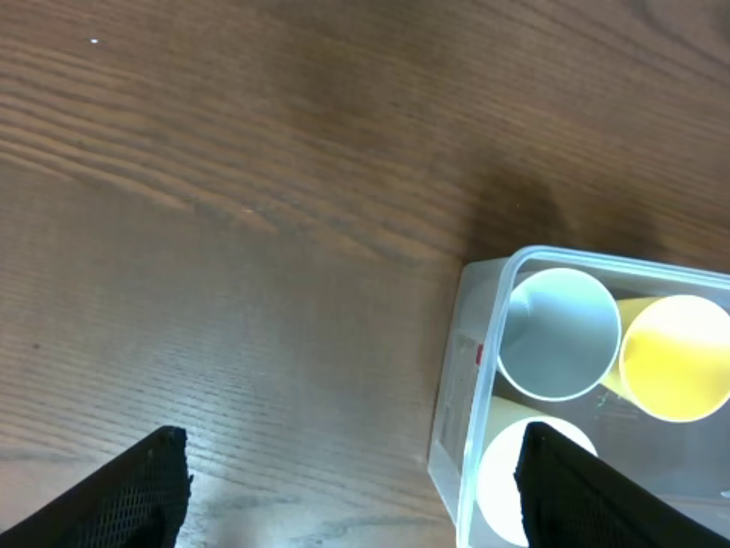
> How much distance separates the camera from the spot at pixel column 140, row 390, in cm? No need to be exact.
33 cm
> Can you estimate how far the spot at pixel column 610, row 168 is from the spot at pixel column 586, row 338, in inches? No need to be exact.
6 in
